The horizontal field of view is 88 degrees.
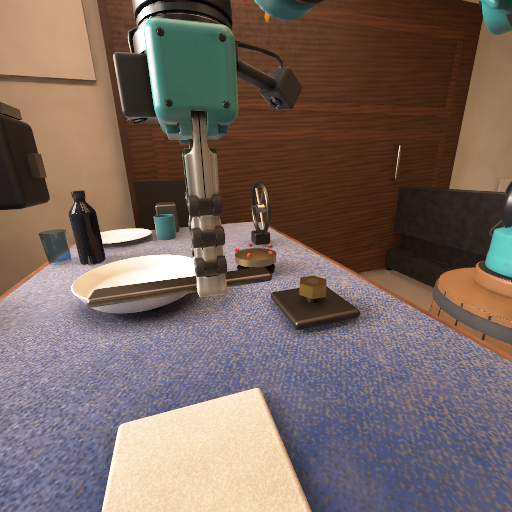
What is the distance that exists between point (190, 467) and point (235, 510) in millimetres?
53

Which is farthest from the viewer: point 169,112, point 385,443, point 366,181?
point 366,181

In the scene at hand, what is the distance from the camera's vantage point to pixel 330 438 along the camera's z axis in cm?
27.0

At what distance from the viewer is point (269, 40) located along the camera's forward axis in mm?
1790

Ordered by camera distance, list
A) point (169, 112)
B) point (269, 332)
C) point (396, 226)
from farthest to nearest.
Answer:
1. point (396, 226)
2. point (269, 332)
3. point (169, 112)

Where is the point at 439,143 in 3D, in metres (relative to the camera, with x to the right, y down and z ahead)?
(1.728, -1.060, 2.471)

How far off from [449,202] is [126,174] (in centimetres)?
245.1

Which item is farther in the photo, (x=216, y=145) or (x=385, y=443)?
(x=216, y=145)

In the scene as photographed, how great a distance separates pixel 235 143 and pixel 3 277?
191.4 cm

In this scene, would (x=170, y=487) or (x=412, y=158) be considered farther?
(x=412, y=158)

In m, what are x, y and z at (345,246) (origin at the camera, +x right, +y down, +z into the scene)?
(0.845, -0.090, 2.478)

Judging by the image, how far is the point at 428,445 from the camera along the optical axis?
26.1cm

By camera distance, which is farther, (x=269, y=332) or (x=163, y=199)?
(x=163, y=199)

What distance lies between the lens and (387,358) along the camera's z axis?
1.249 ft

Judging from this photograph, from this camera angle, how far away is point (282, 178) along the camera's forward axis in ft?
6.892

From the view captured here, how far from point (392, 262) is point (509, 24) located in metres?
2.482

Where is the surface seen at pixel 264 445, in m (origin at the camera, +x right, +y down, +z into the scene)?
(0.008, 0.183, 0.253)

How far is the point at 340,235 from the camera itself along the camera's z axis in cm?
242.5

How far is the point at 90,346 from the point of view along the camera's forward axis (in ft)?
1.391

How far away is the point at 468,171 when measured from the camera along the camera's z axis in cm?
287.6

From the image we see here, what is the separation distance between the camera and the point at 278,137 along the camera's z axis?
2008 millimetres

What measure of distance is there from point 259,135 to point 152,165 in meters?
0.805

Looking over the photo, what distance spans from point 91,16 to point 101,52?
0.185 metres
